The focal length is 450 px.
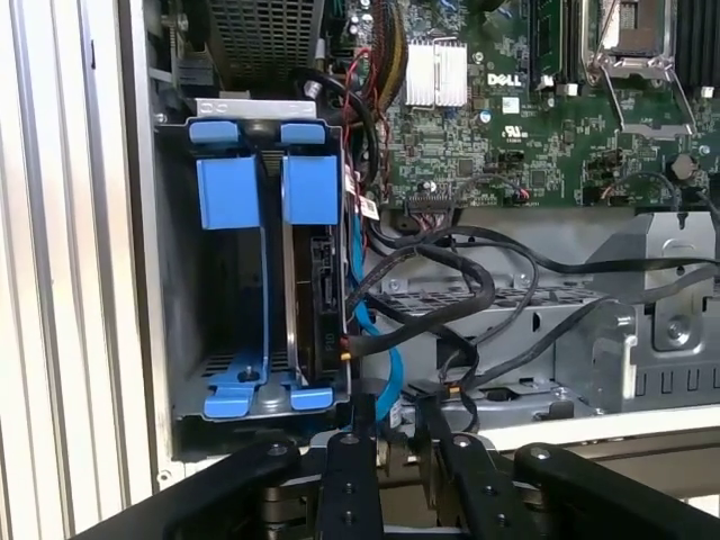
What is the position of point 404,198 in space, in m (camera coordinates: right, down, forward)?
(0.032, -0.055, 0.315)

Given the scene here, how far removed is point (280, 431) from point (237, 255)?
0.525ft

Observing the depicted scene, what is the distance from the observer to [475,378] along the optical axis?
241 millimetres

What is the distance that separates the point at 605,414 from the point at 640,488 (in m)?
0.110

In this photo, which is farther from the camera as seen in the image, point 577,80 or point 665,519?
point 577,80

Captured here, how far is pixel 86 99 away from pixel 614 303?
0.343 metres

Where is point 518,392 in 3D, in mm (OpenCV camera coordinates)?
(86, 63, 239)

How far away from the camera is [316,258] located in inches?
7.08

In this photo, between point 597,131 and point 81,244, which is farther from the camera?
point 597,131

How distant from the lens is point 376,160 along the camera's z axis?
0.256 metres

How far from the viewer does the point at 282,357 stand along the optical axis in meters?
0.215

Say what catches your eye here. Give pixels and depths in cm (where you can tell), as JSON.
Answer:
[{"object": "black wire", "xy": [483, 290]}, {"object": "green motherboard", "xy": [506, 125], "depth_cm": 32.4}, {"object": "disk", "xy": [316, 298], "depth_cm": 18.0}, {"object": "blue cable", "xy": [394, 374]}]

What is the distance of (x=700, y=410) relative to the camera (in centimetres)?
19.6

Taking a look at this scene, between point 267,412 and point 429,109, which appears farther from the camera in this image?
point 429,109

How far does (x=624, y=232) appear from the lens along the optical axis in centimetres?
28.0

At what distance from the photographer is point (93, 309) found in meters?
0.308

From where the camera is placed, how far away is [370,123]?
23.8 centimetres

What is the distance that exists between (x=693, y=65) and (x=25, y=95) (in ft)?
1.577
